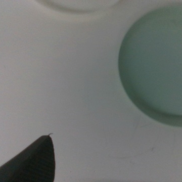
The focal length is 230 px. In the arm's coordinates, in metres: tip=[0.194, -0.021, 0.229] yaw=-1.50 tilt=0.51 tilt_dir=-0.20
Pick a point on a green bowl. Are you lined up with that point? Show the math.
Green bowl: at (180, 64)
Spot straight below the gripper: (100, 131)
Gap right in the picture ≈ 0.125 m
Gap up in the picture ≈ 0.097 m
Picture right, in the arm's axes = (cos(yaw), sin(yaw)) = (cos(-1.50), sin(-1.50)) = (0.071, -0.997)
Picture up, in the arm's axes = (-sin(yaw), cos(yaw)) = (0.997, 0.071)
Move = gap right × picture right + gap up × picture up = 0.125 × (0.071, -0.997) + 0.097 × (0.997, 0.071) = (0.106, -0.118) m
Goal = tip + move = (0.194, -0.021) + (0.106, -0.118) = (0.300, -0.139) m
Distance to move = √(0.106² + (-0.118)²) = 0.159 m
Lined up (within 0.02 m)? 0.159 ≥ 0.02, so no
